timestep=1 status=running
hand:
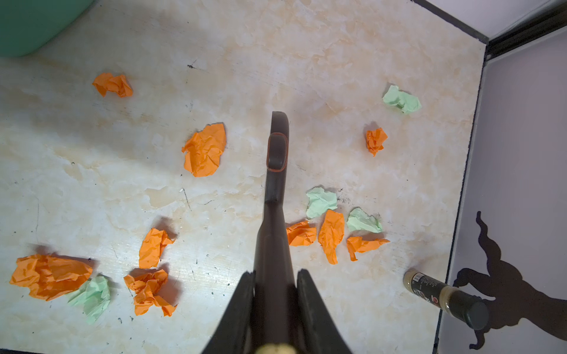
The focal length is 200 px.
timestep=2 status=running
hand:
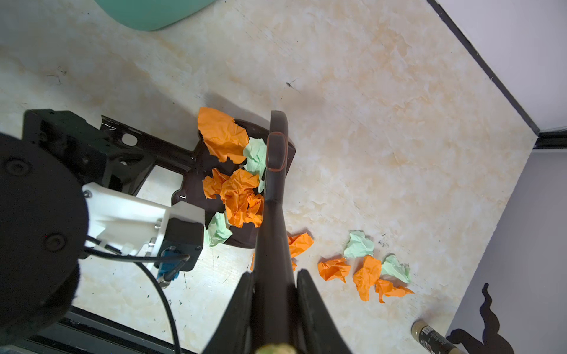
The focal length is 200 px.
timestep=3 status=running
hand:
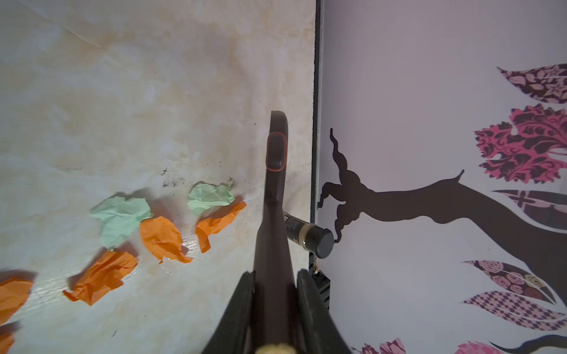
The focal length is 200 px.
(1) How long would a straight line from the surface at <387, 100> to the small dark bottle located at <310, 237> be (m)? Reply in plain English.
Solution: Straight line: 0.261 meters.
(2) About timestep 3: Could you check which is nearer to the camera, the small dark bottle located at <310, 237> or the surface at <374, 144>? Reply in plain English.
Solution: Looks like the small dark bottle located at <310, 237>.
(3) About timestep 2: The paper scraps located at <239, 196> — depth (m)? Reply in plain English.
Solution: Maybe 0.274 meters.
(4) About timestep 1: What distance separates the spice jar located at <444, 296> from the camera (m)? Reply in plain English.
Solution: The camera is 0.306 meters from the spice jar located at <444, 296>.
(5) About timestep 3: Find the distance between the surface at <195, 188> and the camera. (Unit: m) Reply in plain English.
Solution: Maybe 0.266 meters.
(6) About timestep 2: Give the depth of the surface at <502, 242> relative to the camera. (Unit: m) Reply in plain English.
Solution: The camera is 0.490 meters from the surface at <502, 242>.
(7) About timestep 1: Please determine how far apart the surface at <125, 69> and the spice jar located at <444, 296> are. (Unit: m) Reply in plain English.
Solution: I get 0.577 meters.
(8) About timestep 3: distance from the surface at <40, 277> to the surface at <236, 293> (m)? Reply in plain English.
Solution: 0.253 meters
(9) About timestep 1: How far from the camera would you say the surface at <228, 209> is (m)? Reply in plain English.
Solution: Approximately 0.313 meters.
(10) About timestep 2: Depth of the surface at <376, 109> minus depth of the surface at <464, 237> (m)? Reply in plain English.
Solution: -0.072 meters, approximately.
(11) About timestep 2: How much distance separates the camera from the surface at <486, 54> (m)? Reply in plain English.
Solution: The camera is 0.437 meters from the surface at <486, 54>.
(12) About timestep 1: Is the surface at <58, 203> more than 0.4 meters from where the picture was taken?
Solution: No.
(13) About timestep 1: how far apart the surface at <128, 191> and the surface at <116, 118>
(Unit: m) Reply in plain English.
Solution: I'd say 0.099 meters.
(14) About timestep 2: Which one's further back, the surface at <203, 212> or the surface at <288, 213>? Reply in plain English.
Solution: The surface at <288, 213> is further away.
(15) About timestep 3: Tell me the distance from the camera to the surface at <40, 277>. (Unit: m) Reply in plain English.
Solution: I'd say 0.193 meters.
